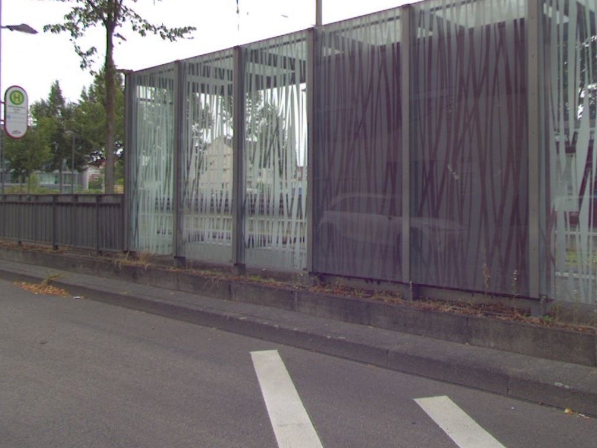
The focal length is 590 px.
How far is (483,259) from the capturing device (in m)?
5.10

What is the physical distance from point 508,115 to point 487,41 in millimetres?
672

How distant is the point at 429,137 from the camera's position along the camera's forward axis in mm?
5367

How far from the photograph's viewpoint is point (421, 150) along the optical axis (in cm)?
548

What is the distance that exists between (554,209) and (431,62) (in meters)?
1.73

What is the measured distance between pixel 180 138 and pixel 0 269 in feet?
15.5

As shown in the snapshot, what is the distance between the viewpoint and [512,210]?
492 centimetres

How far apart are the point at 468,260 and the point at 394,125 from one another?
57.0 inches

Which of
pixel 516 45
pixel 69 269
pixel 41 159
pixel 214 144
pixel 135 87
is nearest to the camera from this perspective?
pixel 516 45

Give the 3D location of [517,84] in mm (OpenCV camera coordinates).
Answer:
(1829, -1133, 4827)

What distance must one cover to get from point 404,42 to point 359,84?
0.64m

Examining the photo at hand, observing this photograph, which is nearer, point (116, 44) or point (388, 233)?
point (388, 233)

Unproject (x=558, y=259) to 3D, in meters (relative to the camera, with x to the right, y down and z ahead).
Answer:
(2.03, 0.26, 4.61)

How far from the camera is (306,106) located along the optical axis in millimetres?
6108

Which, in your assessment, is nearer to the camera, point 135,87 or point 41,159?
point 135,87

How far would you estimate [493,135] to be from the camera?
5.00m

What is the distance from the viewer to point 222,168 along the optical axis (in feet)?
23.4

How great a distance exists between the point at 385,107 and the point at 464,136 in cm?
90

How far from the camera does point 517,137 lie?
485 centimetres

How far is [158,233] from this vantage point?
27.3ft

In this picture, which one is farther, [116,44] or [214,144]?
[116,44]

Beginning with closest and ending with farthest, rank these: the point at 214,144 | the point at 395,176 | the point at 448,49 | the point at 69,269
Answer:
the point at 448,49 < the point at 395,176 < the point at 214,144 < the point at 69,269

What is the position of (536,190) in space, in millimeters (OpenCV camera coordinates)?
(1888, -255, 4632)
